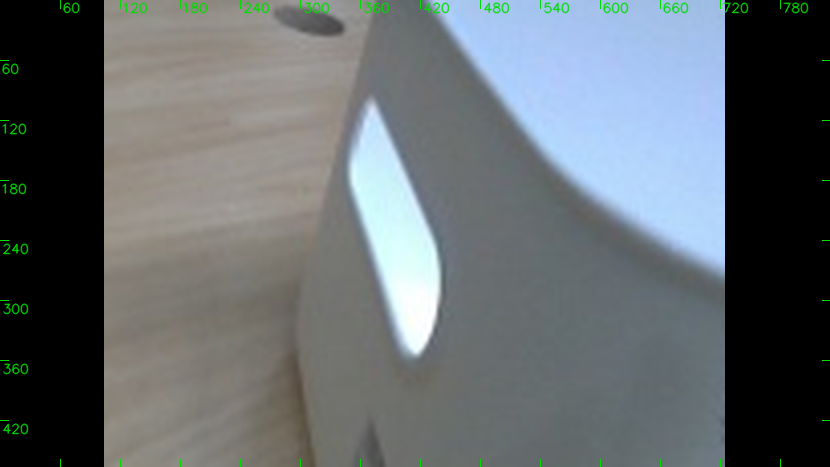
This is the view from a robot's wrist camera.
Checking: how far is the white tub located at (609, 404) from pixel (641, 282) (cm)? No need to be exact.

~2 centimetres

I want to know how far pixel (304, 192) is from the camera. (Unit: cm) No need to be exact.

~40 centimetres

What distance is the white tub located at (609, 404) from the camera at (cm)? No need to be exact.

~13 centimetres

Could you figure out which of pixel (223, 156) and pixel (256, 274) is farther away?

pixel (223, 156)

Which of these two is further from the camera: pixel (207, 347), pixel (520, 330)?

pixel (207, 347)

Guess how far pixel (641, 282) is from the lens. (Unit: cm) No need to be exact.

~12 centimetres

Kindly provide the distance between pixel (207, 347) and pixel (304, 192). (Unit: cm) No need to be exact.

~12 centimetres

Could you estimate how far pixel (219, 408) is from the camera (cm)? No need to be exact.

~27 centimetres

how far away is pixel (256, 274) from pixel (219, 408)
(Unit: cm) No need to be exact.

~7 centimetres

